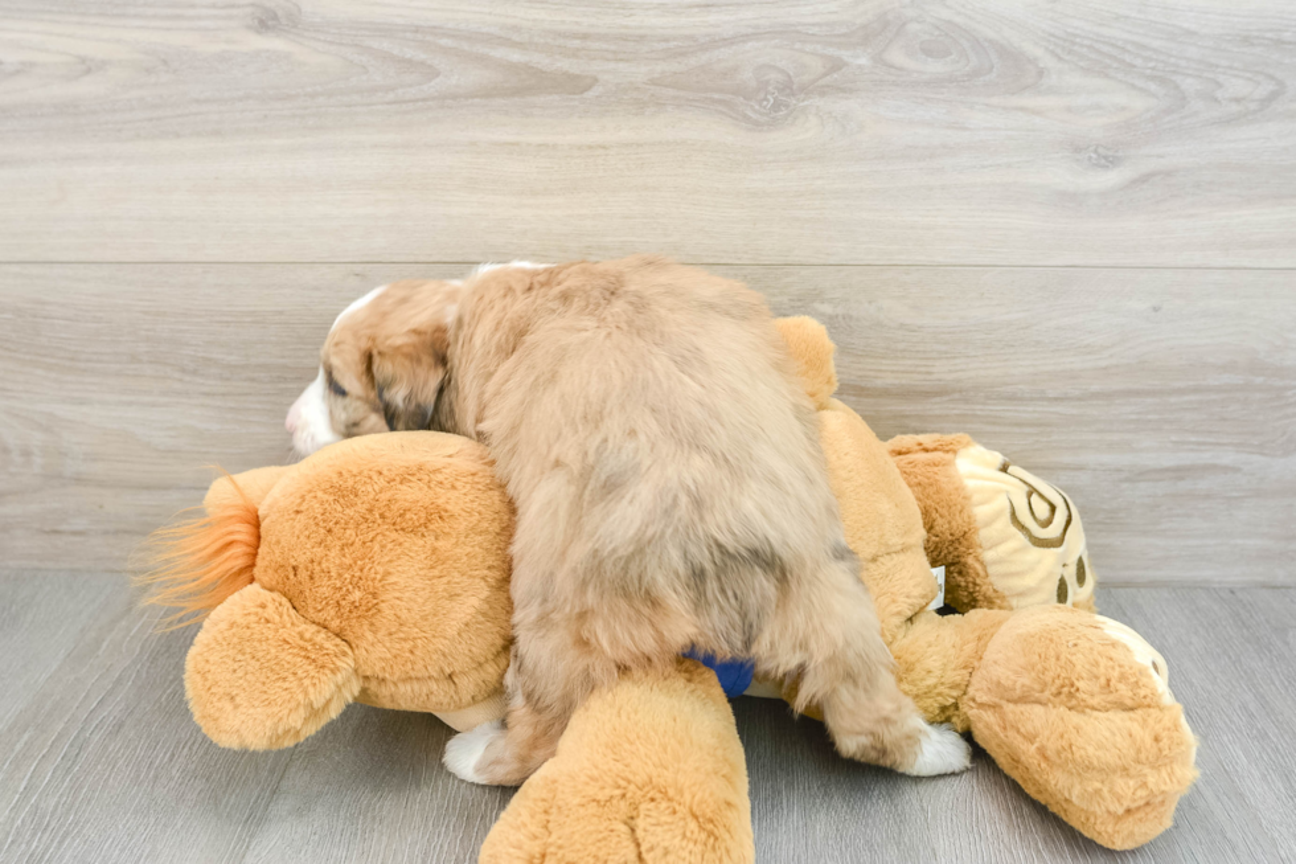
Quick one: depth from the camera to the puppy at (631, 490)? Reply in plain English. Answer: The puppy at (631, 490) has a depth from the camera of 55.7 cm.
